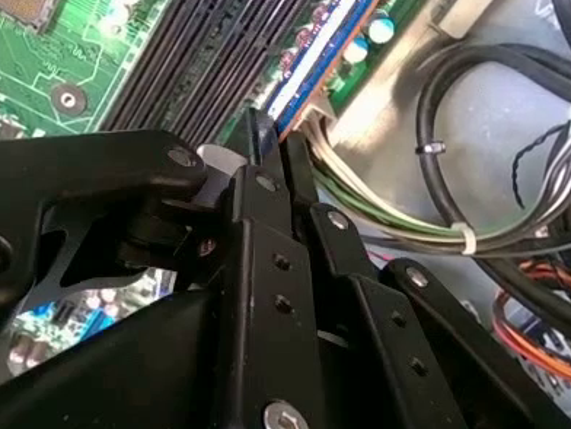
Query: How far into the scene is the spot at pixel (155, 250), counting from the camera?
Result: about 108 millimetres
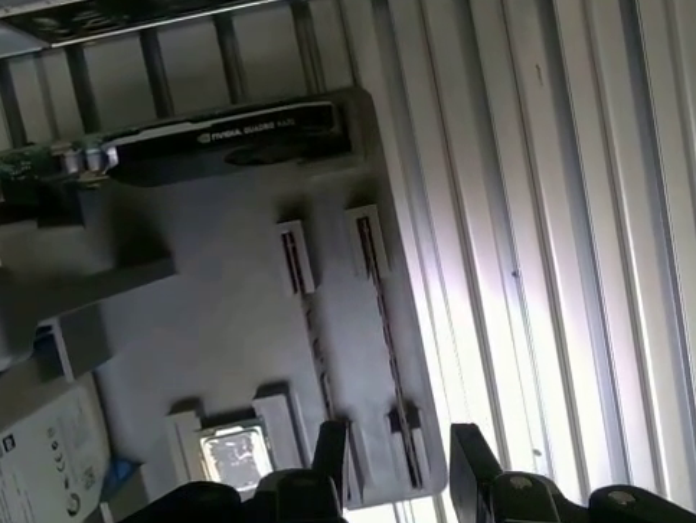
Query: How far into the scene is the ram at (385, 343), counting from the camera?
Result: about 291 millimetres
